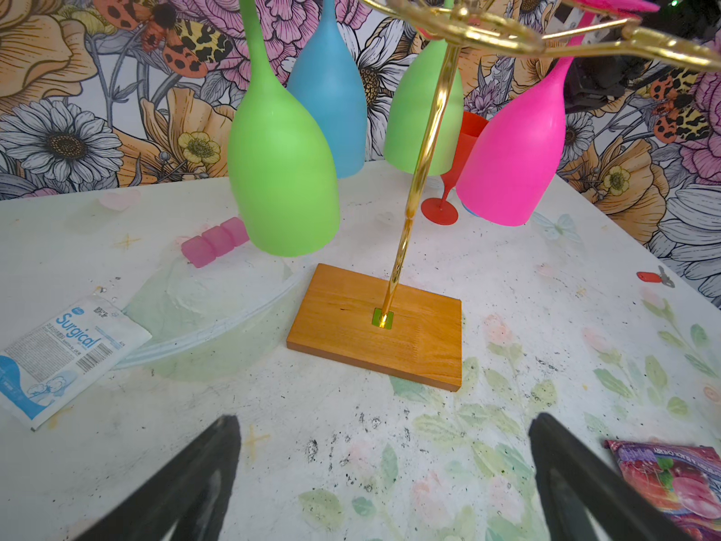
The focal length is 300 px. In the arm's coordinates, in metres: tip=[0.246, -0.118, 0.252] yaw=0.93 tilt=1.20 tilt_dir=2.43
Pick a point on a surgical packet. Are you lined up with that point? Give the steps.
Surgical packet: at (57, 346)
Going straight down, the gripper lands at: (339, 509)
Gap right in the picture ~ -0.312 m
Gap up in the picture ~ 0.125 m
Picture right, in the arm's axes = (cos(yaw), sin(yaw)) = (cos(0.93), sin(0.93)) = (0.598, 0.802)
Picture up, in the arm's axes = (-sin(yaw), cos(yaw)) = (-0.802, 0.598)
Move = gap right * picture right + gap up * picture up = -0.312 * (0.598, 0.802) + 0.125 * (-0.802, 0.598) = (-0.287, -0.175) m
New position = tip + move = (0.246, -0.118) + (-0.287, -0.175) = (-0.041, -0.293) m
Length of the move = sqrt((-0.287)**2 + (-0.175)**2) = 0.336 m
Lined up (within 0.02 m)? 0.336 >= 0.02, so no
